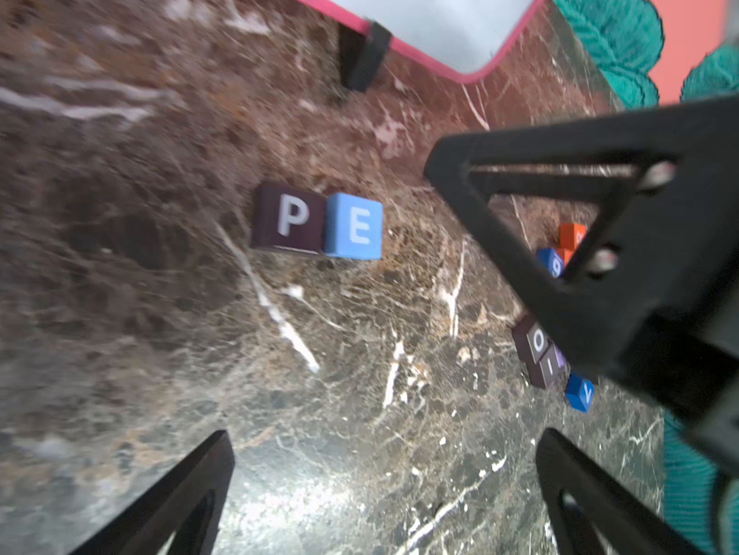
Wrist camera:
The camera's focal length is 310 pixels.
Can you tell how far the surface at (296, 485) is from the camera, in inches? 6.4
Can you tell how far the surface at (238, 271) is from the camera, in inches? 5.8
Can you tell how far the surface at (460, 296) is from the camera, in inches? 9.4
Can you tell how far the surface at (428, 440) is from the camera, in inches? 8.6
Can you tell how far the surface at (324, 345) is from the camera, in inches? 6.8
